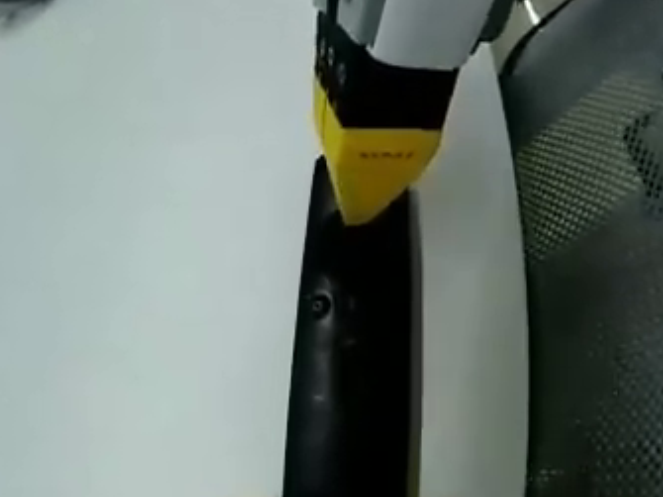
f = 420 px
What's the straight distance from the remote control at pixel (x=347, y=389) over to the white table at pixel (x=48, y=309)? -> 13.5cm or so.
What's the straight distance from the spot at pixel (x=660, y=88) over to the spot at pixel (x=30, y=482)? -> 30.0cm or so.
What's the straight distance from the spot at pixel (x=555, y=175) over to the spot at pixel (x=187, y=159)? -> 17.1cm or so.
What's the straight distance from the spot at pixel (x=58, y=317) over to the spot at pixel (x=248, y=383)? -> 9.2cm or so.
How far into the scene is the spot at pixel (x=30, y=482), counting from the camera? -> Maybe 11.8cm.
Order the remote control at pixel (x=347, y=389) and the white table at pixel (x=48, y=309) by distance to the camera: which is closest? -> Pretty sure it's the remote control.
